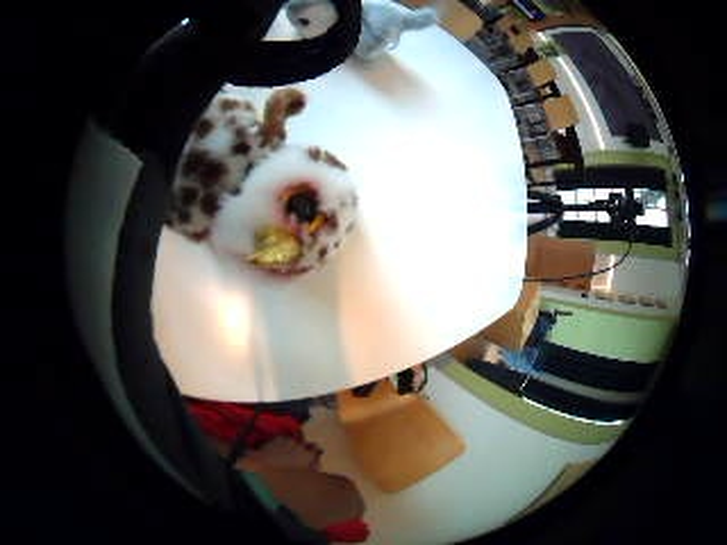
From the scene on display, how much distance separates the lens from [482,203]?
24.9 cm

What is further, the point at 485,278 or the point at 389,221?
the point at 485,278

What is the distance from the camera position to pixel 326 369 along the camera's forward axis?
0.179m

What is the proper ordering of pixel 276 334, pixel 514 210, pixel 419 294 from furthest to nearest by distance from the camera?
pixel 514 210 > pixel 419 294 > pixel 276 334

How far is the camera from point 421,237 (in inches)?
7.92

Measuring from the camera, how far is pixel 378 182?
0.170m

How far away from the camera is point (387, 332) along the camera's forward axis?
0.671 ft

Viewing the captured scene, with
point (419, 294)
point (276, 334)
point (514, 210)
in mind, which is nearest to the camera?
point (276, 334)

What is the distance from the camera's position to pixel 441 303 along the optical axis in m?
0.235

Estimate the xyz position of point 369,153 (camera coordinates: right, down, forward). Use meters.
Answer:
(0.000, -0.115, 0.161)

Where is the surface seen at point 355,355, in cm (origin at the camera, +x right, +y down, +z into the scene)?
(-1.6, 11.3, 19.2)

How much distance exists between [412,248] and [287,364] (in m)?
0.194

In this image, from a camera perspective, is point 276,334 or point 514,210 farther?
point 514,210

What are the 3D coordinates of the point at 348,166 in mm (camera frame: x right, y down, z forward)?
(-20, -94, 155)

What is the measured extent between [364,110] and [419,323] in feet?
0.906

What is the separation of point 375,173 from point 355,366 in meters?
0.228

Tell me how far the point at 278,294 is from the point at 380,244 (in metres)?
0.114

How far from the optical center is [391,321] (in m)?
0.204

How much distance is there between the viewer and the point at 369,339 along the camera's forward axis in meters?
0.195

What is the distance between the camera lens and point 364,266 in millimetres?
177

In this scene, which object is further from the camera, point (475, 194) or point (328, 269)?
point (475, 194)

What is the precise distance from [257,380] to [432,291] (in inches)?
9.67

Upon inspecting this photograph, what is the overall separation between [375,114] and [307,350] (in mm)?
276
